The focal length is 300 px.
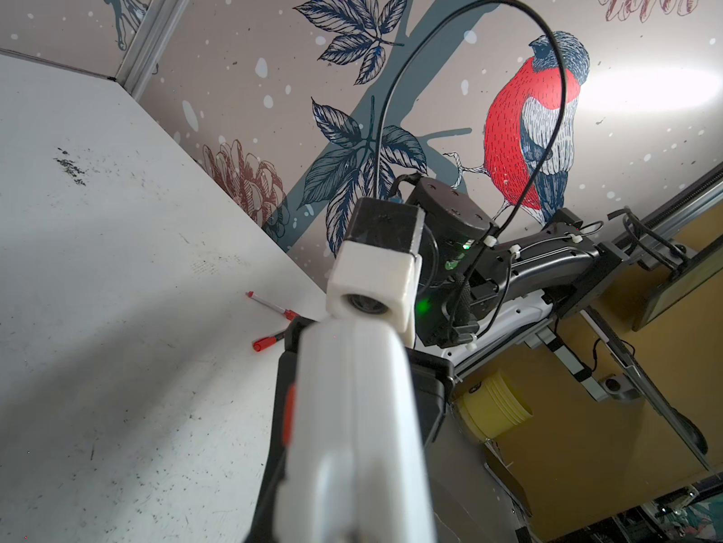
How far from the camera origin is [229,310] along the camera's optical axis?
0.448 metres

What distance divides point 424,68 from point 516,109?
191 millimetres

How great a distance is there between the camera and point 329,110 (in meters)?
0.638

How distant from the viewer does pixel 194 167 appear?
24.48 inches

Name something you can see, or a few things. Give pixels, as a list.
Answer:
- remote control (352, 424)

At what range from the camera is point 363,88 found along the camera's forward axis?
617 millimetres

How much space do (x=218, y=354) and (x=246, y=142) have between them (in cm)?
49.0

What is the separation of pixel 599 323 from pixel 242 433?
65.5cm

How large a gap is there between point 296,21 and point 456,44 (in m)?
0.314

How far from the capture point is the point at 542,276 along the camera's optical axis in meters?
0.349

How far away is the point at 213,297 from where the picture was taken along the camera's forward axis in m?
0.439

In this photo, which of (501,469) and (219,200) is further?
(501,469)

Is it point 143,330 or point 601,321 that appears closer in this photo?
point 143,330

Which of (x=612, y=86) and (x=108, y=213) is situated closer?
(x=108, y=213)

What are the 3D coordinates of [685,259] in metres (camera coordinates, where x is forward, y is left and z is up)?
(0.486, -0.472, 0.017)

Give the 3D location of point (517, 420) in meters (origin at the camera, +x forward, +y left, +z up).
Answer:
(0.737, -0.353, -0.317)

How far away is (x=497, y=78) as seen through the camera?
0.589 metres

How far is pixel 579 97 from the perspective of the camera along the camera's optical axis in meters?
0.592
